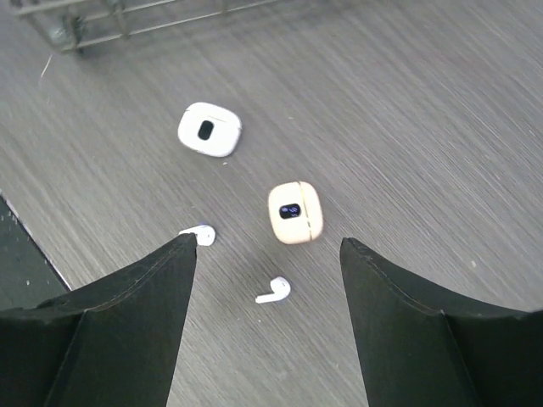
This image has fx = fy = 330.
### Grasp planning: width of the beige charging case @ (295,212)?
around 4.4 cm

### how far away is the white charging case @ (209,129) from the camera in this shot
around 28.9 cm

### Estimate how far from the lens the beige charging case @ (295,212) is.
around 27.9 cm

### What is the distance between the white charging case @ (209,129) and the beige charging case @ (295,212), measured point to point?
around 10.4 cm

